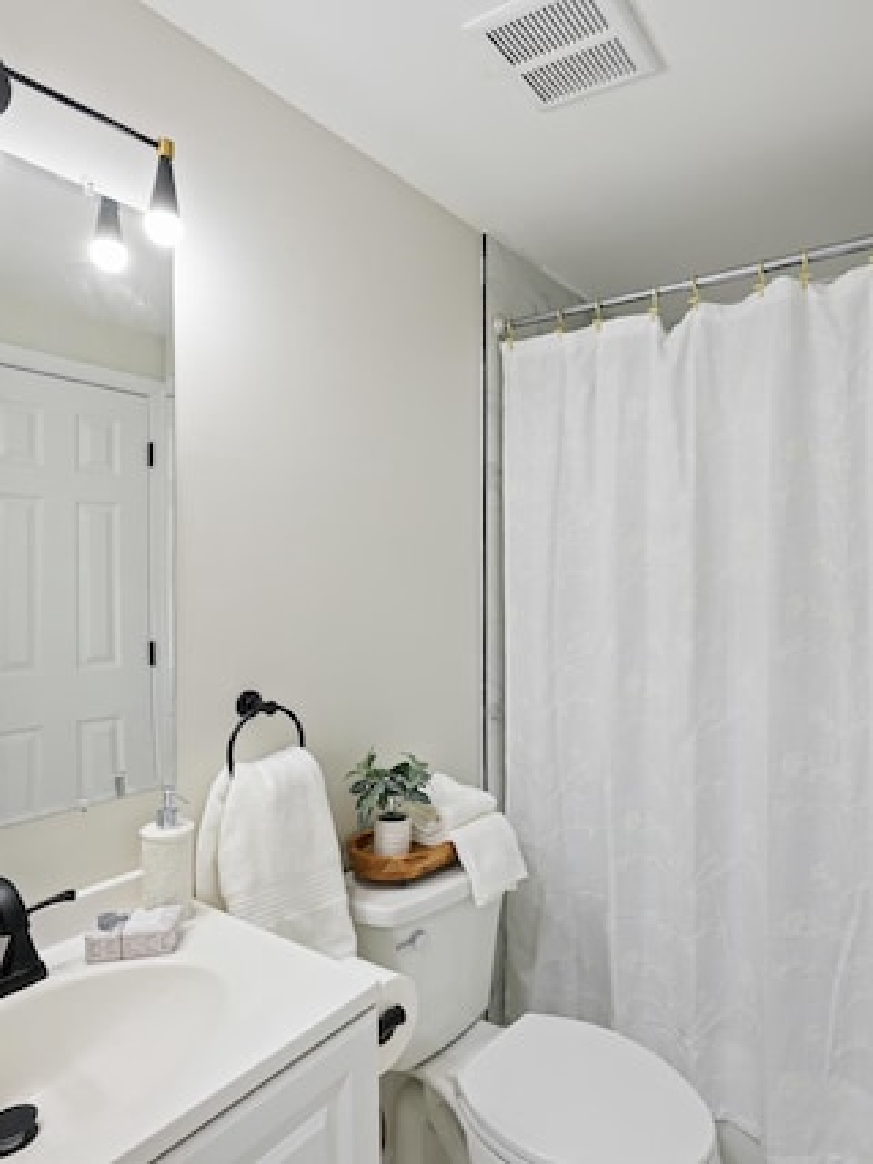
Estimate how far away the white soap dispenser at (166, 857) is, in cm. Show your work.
Edge pixels: (166, 789), (166, 906)
Actual size ≈ 19.2 cm
Apparent size = 906 − 789 = 117 px
Focal length ≈ 760 px
Depth = focal length × actual size / apparent size = 760 × 19.2 / 117 = 124.7 cm
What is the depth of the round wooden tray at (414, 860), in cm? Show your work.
Edge pixels: (345, 849), (458, 864)
Actual size ≈ 24.1 cm
Apparent size = √((458 − 345)² + (864 − 849)²) = 114 px
Depth = focal length × actual size / apparent size = 760 × 24.1 / 114 = 160.7 cm
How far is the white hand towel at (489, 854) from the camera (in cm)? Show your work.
Edge pixels: (476, 818), (504, 893)
Actual size ≈ 18.3 cm
Apparent size = √((504 − 476)² + (893 − 818)²) = 80 px
Depth = focal length × actual size / apparent size = 760 × 18.3 / 80 = 173.8 cm
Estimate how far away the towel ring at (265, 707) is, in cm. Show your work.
Edge pixels: (227, 772), (297, 714)
Actual size ≈ 17.6 cm
Apparent size = √((297 − 227)² + (772 − 714)²) = 91 px
Depth = focal length × actual size / apparent size = 760 × 17.6 / 91 = 147.0 cm
